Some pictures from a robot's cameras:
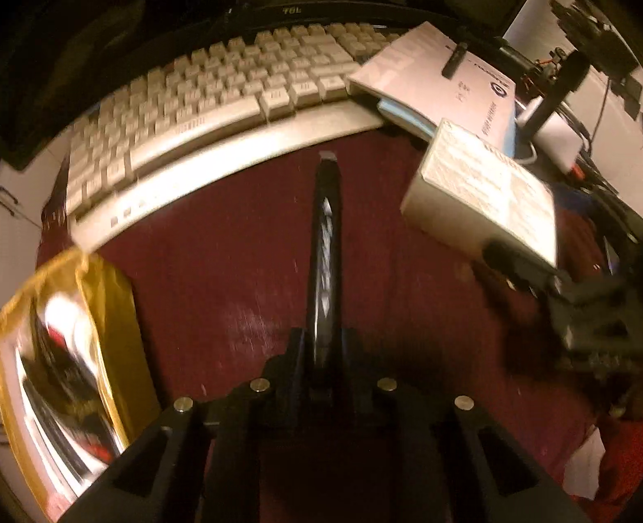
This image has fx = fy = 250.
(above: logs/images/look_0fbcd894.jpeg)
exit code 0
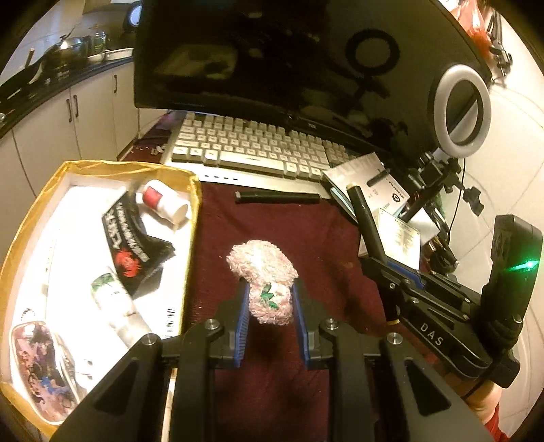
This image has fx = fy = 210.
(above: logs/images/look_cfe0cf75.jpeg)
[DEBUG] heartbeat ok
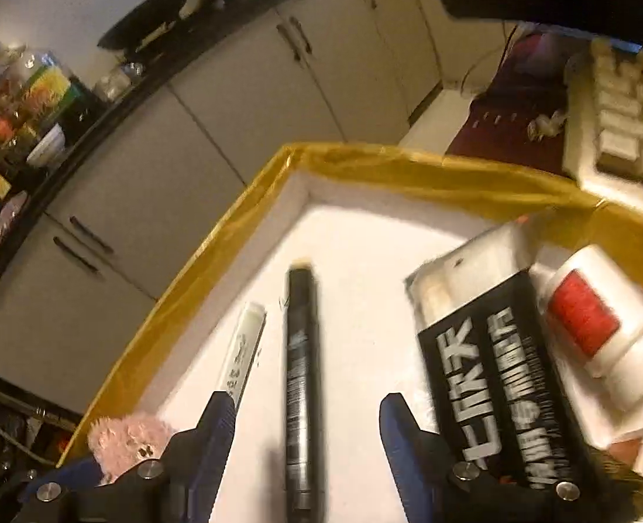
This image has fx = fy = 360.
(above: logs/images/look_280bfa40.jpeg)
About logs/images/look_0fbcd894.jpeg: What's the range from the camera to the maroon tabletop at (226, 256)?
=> 5.5 inches
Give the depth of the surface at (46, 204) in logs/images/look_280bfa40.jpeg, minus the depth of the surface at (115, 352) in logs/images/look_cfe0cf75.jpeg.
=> 17.6 inches
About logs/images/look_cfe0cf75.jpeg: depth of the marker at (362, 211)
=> 7.3 inches
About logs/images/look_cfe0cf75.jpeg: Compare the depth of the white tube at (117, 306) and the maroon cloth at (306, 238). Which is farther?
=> the maroon cloth
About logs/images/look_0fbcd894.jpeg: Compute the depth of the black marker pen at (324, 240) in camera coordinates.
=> 4.5 inches
